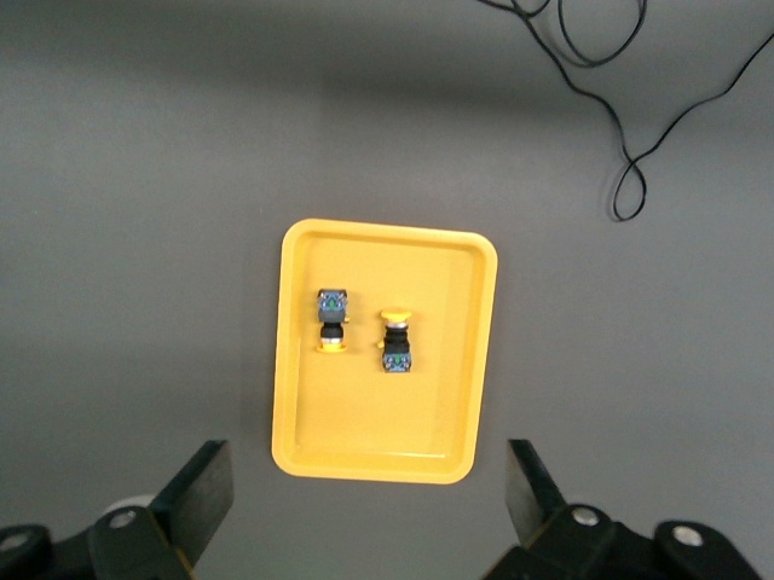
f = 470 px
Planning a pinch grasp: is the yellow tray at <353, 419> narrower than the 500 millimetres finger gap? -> Yes.
